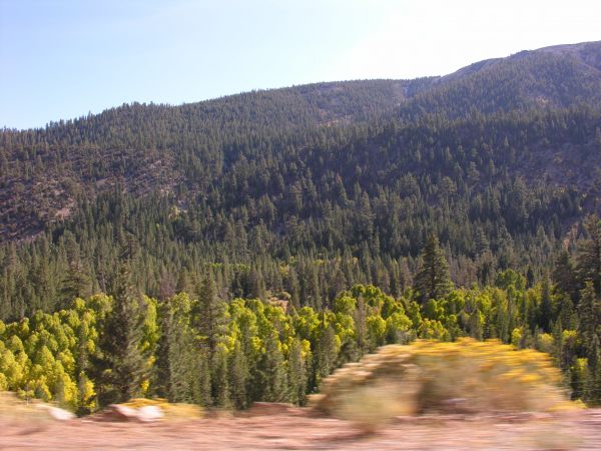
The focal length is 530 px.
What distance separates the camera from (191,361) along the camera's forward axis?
44.5 meters

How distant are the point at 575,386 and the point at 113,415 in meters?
7.74

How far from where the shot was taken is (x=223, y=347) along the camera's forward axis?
54156mm

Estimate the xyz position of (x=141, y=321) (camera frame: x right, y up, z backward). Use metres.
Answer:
(-9.55, -5.75, -32.03)

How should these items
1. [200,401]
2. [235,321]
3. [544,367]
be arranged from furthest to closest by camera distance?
[235,321]
[200,401]
[544,367]

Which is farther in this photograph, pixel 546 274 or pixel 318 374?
pixel 546 274

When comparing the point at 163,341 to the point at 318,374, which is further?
the point at 318,374

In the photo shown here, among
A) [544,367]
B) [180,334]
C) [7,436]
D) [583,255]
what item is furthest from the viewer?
[583,255]

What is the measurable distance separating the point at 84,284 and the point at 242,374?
43.5 meters

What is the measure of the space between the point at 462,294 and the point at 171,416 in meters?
72.6

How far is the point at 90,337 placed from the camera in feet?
201

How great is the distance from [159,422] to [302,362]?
44319 mm

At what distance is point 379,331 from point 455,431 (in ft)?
197

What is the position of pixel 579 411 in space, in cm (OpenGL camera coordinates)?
(317, -211, -605)

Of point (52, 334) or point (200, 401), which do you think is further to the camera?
point (52, 334)

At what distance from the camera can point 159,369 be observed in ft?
120

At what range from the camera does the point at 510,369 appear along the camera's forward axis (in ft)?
21.7

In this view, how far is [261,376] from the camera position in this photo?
41344 mm

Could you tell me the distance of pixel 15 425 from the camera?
6.04 metres

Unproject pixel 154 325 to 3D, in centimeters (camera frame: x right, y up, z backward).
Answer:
(-1849, -1264, -6756)

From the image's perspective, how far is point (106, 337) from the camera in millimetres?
30984

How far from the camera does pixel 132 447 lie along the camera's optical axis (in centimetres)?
530

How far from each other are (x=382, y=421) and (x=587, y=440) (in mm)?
2004
